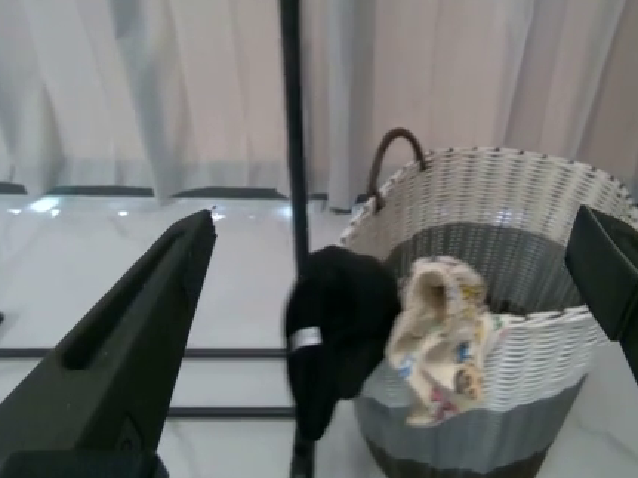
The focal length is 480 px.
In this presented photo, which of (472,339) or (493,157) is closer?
(472,339)

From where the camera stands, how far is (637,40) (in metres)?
1.199

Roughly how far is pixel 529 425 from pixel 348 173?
0.940m

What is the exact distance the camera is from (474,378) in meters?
0.420

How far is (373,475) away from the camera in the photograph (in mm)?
782

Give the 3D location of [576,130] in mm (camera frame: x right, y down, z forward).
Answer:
(721, -303, 1286)

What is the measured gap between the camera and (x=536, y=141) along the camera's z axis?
1.349m

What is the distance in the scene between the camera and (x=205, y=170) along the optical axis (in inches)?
59.73

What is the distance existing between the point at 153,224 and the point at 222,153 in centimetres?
29.7

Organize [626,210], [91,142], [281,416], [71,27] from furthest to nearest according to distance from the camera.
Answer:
[91,142], [71,27], [281,416], [626,210]

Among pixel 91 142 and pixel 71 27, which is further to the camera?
pixel 91 142

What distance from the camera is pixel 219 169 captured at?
151.5cm

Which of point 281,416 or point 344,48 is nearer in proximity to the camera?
point 281,416

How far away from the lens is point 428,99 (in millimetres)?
1350

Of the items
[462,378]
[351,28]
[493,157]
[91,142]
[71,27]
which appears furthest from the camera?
[91,142]

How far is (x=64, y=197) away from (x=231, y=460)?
3.583 ft

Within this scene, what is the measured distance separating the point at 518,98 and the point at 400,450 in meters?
1.021

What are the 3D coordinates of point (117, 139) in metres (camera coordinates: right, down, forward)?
(-0.609, -0.302, 1.496)

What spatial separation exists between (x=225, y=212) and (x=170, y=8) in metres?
0.574

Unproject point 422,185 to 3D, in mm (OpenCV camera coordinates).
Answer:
(160, -83, 735)

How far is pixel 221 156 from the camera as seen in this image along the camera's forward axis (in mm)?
1502

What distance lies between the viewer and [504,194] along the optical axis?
0.789 meters

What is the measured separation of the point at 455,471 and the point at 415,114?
1007 millimetres
